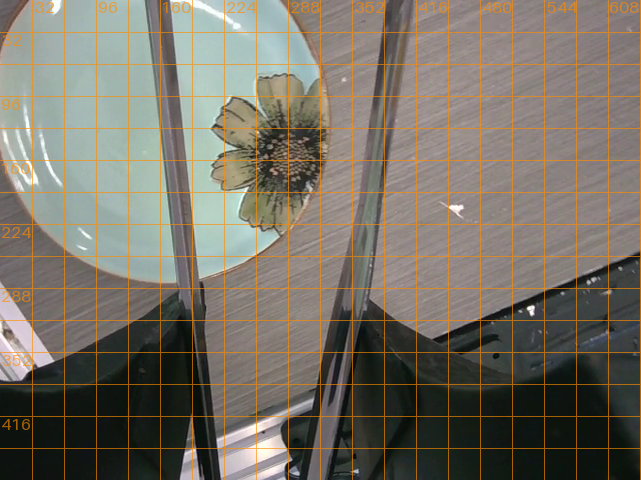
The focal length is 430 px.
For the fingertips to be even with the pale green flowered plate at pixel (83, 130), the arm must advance 141mm.
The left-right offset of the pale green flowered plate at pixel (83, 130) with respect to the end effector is 117mm left.
